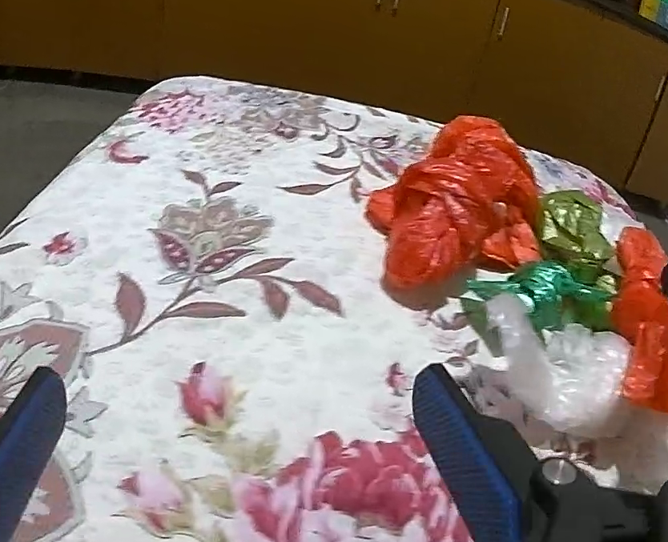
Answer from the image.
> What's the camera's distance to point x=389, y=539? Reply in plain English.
The range from the camera to point x=389, y=539 is 17.0 cm.
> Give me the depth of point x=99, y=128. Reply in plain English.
Seen from the camera, point x=99, y=128 lies at a depth of 140.8 cm.
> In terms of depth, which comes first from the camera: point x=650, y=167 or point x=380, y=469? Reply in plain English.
Of point x=650, y=167 and point x=380, y=469, nearest the camera position is point x=380, y=469.
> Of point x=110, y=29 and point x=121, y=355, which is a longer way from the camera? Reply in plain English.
Ranking point x=110, y=29 and point x=121, y=355 by depth, the farther comes out as point x=110, y=29.
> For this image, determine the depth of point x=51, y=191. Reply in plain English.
Seen from the camera, point x=51, y=191 lies at a depth of 28.6 cm.
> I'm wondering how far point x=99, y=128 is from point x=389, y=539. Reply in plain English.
Point x=389, y=539 and point x=99, y=128 are 156.3 cm apart.
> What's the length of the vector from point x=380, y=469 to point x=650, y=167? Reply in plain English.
Point x=380, y=469 and point x=650, y=167 are 212.5 cm apart.
